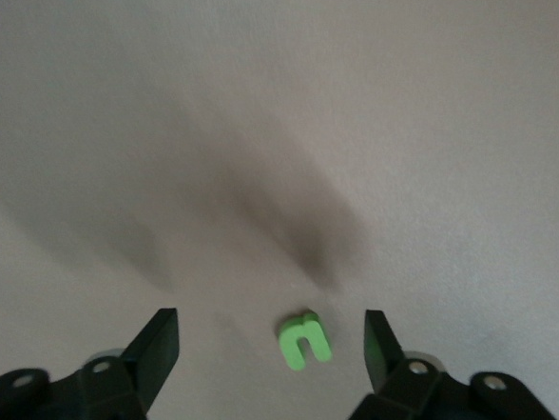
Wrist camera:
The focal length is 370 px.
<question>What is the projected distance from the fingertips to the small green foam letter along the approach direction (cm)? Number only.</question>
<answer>1.4</answer>
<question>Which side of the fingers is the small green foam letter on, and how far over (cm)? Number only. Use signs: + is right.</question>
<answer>1.6</answer>
